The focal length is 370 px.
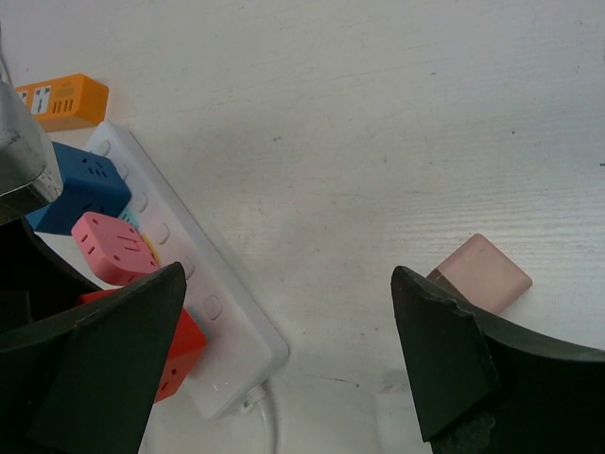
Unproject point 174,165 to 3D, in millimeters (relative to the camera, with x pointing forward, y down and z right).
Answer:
(362, -66, -126)

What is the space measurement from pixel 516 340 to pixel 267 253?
237 mm

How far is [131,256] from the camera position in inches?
11.19

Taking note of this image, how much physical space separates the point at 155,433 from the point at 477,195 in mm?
331

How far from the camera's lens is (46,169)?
10.7cm

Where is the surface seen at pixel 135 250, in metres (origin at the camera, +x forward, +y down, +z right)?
(0.299, 0.014, -0.135)

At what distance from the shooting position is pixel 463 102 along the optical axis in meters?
0.247

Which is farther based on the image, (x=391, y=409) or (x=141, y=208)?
(x=141, y=208)

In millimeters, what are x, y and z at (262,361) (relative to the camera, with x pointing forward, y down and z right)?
(256, 89, -28)

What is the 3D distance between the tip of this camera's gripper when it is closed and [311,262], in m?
0.133

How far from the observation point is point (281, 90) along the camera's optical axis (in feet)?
1.038

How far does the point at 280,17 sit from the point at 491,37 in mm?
179

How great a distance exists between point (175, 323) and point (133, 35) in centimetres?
41.1

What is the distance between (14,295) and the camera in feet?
0.409

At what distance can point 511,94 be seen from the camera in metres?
0.234

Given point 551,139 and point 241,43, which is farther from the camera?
point 241,43

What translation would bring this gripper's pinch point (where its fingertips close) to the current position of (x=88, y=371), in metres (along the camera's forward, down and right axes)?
(-0.066, 0.015, -0.043)

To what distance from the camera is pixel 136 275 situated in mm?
277

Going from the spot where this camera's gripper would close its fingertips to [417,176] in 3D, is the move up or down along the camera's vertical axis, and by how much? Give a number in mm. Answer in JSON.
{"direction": "up", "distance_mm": 55}

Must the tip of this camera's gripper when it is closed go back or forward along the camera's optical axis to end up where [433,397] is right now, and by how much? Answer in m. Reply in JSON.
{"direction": "back", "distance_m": 0.046}

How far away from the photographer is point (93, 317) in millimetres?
89

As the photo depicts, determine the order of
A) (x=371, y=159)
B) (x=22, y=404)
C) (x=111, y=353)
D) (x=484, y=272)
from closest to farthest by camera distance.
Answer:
1. (x=22, y=404)
2. (x=111, y=353)
3. (x=484, y=272)
4. (x=371, y=159)

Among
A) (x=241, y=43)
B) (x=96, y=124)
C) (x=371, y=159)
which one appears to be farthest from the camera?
(x=96, y=124)

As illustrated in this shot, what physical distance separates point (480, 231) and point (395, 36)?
0.158 meters

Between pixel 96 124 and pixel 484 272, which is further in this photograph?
pixel 96 124

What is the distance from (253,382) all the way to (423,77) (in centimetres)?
24.8

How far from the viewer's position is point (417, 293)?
4.63 inches
